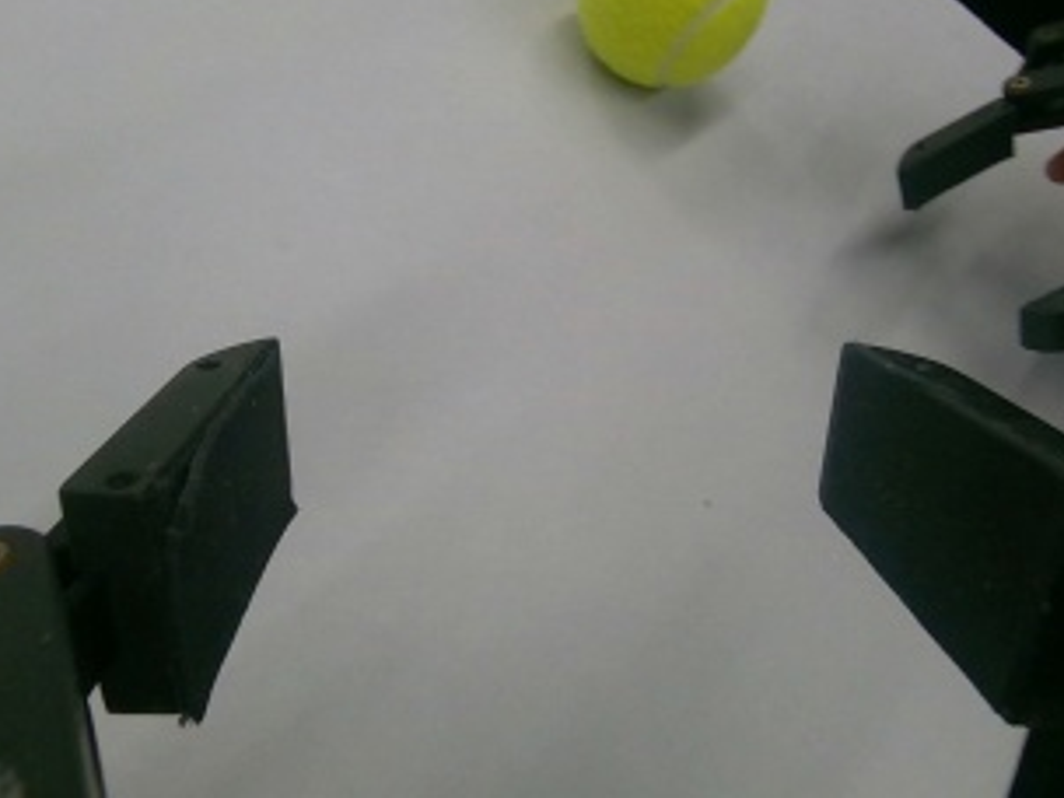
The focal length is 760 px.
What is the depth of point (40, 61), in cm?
20.9
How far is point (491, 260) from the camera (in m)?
0.23
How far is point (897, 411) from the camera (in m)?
0.09
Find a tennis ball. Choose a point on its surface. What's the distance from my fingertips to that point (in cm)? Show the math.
Where the fingertips would meet: at (548, 421), depth ≈ 11.2 cm
Tennis ball: at (666, 8), depth ≈ 24.3 cm
Ahead = object depth - fingertip depth = 24.3 - 11.2 = 13.1 cm
Right of the fingertips ≈ 5.1 cm
Down from the fingertips ≈ -12.5 cm
Total distance = √(ahead² + right² + down²) = √(13.1² + 5.1² + (-12.5)²) = 18.8 cm
